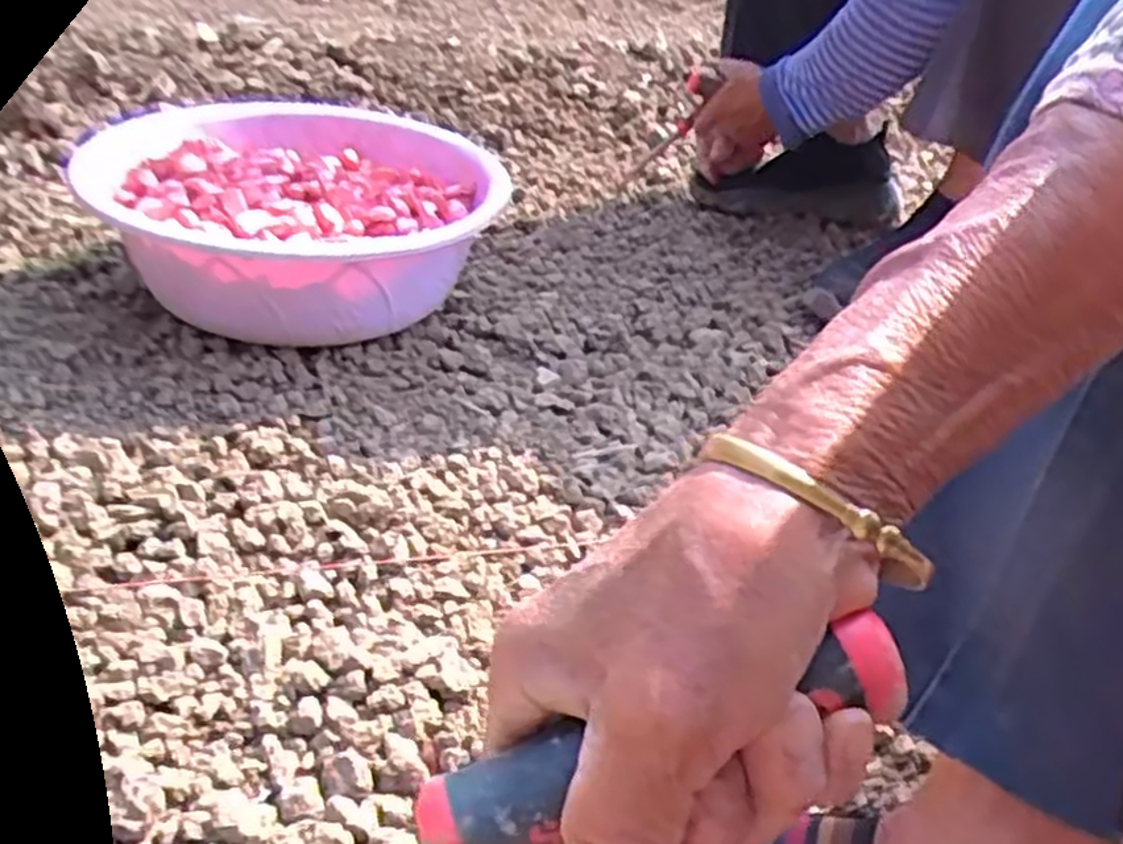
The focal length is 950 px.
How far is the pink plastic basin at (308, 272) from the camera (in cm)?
90.2
